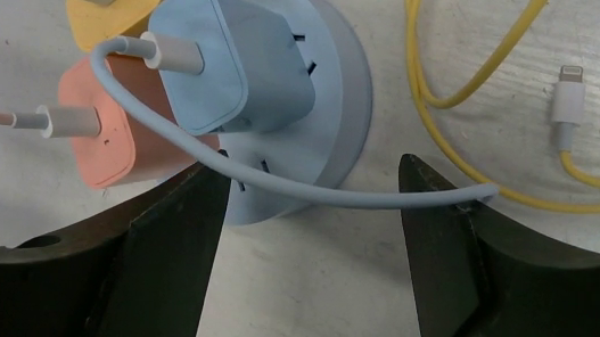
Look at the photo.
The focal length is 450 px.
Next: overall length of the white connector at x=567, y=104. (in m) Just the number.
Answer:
0.029
